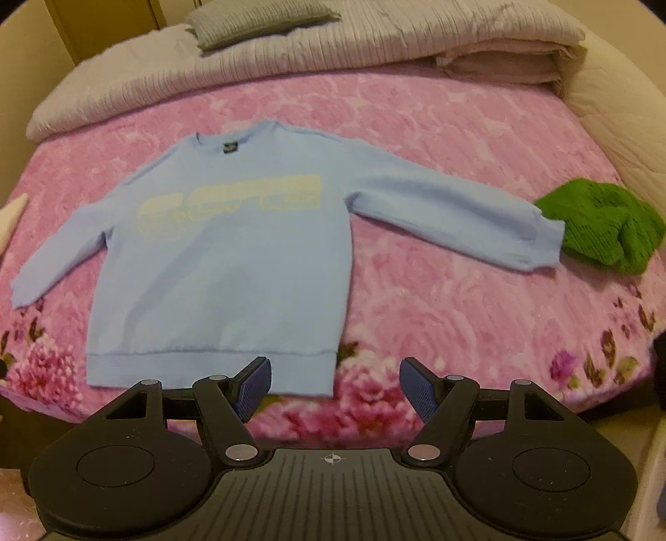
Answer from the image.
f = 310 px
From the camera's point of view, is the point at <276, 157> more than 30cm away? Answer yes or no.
Yes.
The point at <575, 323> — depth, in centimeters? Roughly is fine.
37cm.
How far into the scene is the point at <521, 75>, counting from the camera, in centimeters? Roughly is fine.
62cm.
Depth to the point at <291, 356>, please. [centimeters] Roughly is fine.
38cm.
